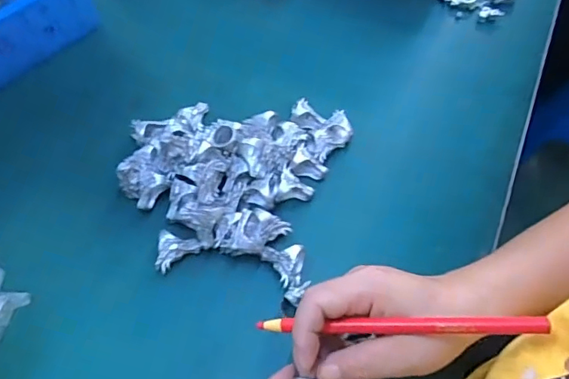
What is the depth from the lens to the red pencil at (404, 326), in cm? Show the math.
Edges: (255, 326), (550, 326)
Actual size across the view: about 17.5 cm
Size in pixels = 550 - 255 = 295 px
Focal length: about 470 px
Depth = focal length * actual size / size in pixels = 470 * 17.5 / 295 = 27.9 cm
